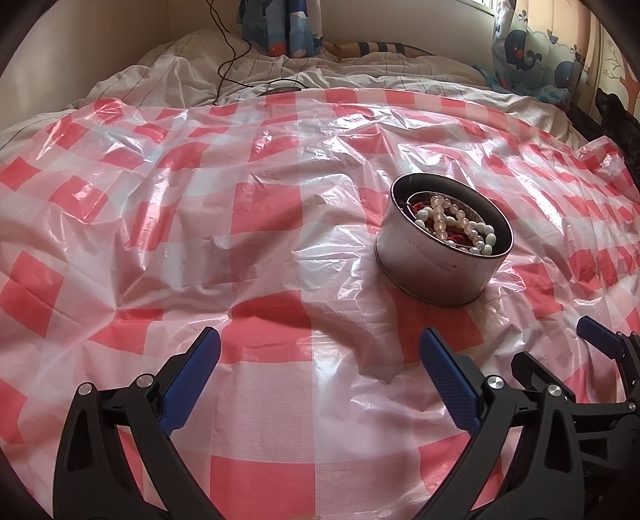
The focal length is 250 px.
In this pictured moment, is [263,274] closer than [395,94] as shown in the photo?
Yes

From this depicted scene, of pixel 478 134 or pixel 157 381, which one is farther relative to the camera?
pixel 478 134

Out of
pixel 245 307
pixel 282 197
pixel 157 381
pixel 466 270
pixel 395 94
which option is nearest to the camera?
pixel 157 381

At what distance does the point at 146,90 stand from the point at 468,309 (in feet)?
2.115

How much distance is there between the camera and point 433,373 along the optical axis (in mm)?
89

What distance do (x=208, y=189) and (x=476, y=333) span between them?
24.5cm

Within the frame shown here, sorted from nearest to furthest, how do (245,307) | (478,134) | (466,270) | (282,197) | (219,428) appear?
(219,428), (466,270), (245,307), (282,197), (478,134)

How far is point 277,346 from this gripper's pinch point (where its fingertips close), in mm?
27

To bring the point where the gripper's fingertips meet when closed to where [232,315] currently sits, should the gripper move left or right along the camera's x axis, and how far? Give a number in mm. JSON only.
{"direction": "left", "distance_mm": 58}

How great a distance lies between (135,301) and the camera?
0.509 ft

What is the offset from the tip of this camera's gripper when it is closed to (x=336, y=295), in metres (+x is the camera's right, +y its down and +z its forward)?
(0.012, -0.014, 0.018)

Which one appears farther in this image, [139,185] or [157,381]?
[139,185]

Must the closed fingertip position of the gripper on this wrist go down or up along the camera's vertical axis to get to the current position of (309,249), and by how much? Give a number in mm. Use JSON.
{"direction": "up", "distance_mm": 43}

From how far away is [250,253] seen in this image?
0.174m

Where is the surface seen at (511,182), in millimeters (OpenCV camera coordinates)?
(267, -108, 249)

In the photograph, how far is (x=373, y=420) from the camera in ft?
0.348

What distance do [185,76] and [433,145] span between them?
0.575 metres

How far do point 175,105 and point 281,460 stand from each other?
646 millimetres

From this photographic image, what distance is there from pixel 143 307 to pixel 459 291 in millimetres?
226

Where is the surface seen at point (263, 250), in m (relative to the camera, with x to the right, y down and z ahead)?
(-0.039, -0.007, 0.174)

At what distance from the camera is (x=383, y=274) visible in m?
0.162

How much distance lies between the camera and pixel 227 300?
0.540 ft

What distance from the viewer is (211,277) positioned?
167 mm

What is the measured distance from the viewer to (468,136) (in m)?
0.318

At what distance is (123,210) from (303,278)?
0.204 metres

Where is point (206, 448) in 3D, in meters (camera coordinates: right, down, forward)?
(-0.058, 0.098, 0.090)

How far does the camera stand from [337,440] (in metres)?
0.096
